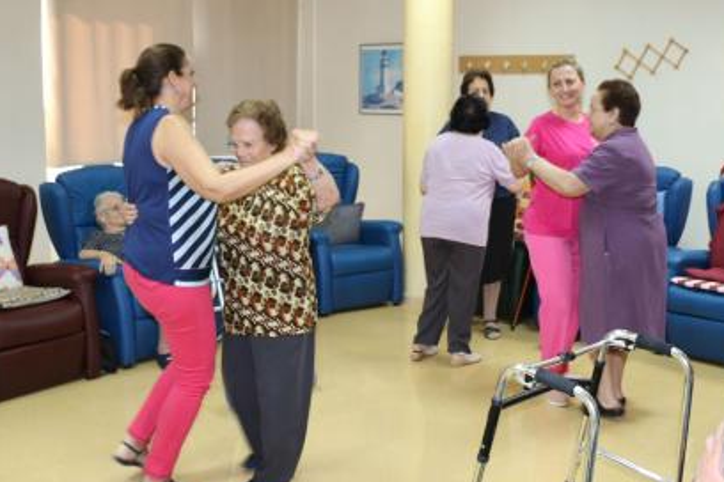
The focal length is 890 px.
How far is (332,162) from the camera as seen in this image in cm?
632

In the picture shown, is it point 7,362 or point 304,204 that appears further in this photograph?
point 7,362

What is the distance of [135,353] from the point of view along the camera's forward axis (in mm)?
4773

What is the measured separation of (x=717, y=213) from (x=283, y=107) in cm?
393

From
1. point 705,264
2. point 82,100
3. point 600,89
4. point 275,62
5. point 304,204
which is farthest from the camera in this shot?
point 275,62

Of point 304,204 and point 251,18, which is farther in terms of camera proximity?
point 251,18

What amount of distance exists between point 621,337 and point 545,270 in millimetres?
1603

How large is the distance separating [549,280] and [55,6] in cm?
390

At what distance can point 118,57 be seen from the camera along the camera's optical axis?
6.37 meters

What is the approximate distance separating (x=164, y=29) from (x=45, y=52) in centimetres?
95

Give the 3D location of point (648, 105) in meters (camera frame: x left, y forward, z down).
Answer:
(-2.02, 6.20, -0.96)

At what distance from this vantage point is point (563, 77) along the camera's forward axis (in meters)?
3.93

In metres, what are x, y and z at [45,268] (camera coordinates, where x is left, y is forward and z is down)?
(1.63, 4.69, 0.14)

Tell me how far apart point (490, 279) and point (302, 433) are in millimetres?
2518

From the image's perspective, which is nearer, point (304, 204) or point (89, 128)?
point (304, 204)

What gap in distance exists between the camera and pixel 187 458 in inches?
143

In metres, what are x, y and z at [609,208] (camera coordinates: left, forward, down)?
(-1.03, 3.68, -0.14)

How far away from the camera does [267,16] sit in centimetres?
742

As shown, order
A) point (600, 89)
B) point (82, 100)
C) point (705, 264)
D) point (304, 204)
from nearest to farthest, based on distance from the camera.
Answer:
point (304, 204) < point (600, 89) < point (705, 264) < point (82, 100)

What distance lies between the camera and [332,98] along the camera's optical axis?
790cm

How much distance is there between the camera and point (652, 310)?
375 cm

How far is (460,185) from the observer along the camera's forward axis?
450cm

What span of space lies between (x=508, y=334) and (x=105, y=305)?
7.77ft
